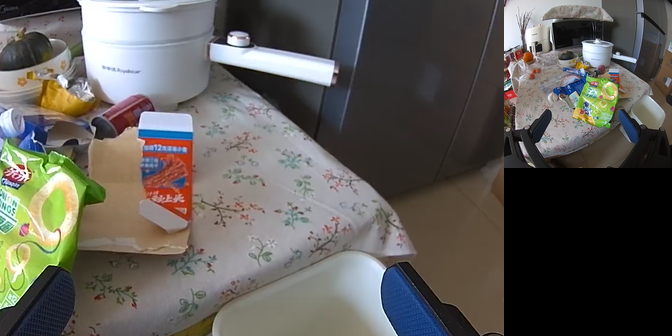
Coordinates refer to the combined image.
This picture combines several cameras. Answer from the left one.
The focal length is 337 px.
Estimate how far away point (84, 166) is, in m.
0.40
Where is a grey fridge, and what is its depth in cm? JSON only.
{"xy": [426, 13], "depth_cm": 55.7}
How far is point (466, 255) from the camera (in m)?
0.74
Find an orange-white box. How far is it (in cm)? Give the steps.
Location: (166, 165)
Endpoints: (141, 172), (193, 172)
Apparent size = 193 - 141 = 52 px
Real size: about 6.3 cm
Distance from the camera = focal length * real size / apparent size = 337 * 6.3 / 52 = 40.8 cm
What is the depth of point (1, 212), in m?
0.27
